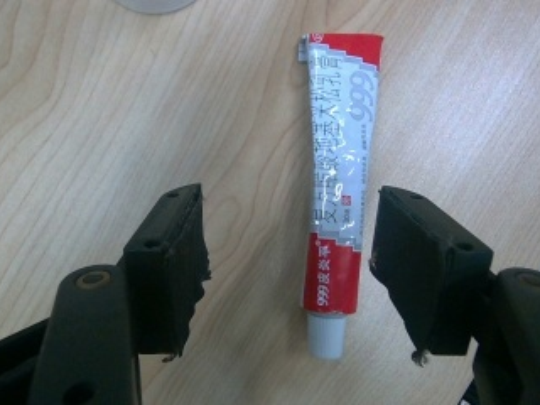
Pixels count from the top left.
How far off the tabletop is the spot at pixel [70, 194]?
Its height is 0 millimeters.
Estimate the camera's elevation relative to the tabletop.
The camera is at 156 millimeters.
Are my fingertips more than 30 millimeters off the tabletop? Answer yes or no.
Yes
